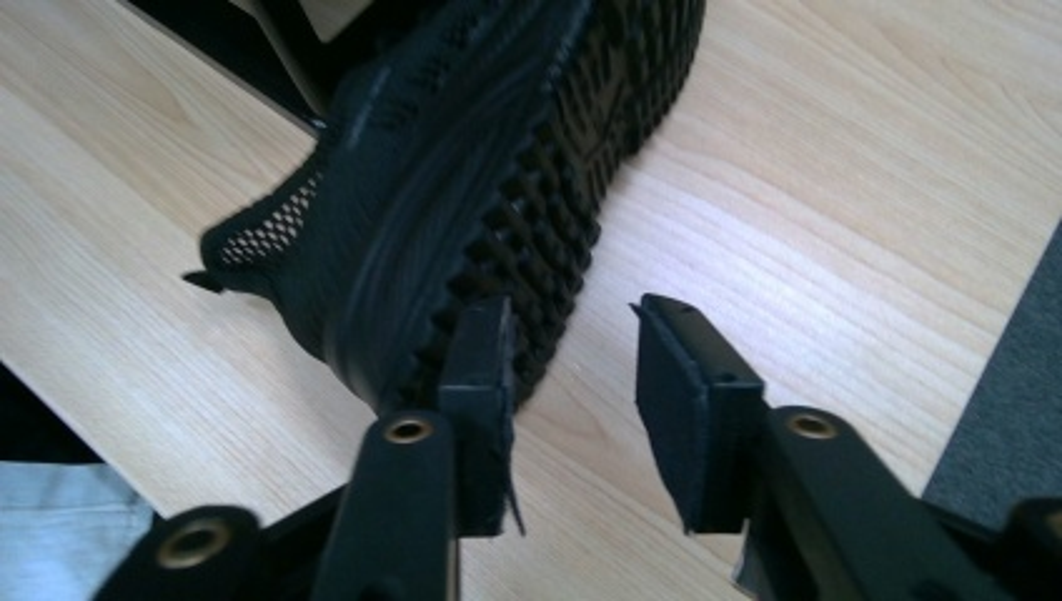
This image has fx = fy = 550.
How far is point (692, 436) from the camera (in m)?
0.075
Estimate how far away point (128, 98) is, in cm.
25.4
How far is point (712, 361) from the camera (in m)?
0.077
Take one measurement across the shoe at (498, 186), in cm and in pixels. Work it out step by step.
Physical span ≈ 10.5 cm
Edges: (334, 107), (598, 234)
Span in pixels = √((598 - 334)² + (234 - 107)²) = 293 px
